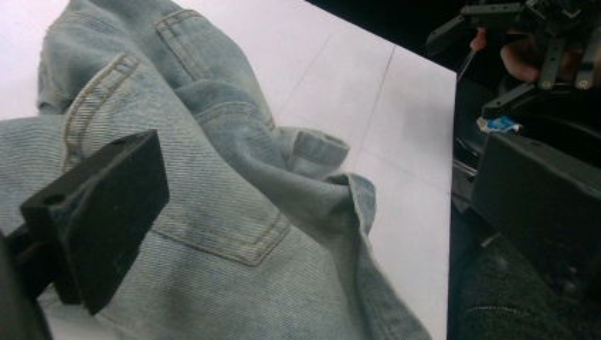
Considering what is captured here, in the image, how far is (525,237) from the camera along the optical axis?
74 millimetres

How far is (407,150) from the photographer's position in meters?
0.347

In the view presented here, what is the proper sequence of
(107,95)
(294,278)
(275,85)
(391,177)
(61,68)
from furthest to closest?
(275,85), (391,177), (61,68), (294,278), (107,95)

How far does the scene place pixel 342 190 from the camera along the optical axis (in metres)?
0.170

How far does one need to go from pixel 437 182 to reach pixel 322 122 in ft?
0.458

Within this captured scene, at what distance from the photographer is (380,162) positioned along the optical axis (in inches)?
12.70

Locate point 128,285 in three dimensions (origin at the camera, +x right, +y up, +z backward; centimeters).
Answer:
(-7.1, -4.7, -12.6)

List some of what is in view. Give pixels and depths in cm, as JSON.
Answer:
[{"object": "denim", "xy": [233, 184], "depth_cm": 13.6}]

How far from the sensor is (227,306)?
0.129 metres

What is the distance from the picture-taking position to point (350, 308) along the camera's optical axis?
0.168 metres

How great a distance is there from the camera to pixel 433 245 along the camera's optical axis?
0.280 meters

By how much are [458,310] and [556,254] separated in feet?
0.725

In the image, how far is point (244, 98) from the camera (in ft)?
0.597

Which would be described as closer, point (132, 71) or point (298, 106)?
point (132, 71)

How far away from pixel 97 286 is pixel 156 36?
0.701ft

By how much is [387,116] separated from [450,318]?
22.2 cm

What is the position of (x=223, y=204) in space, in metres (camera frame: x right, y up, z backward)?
(-0.033, -0.015, -0.133)

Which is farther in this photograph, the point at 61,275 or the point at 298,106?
the point at 298,106
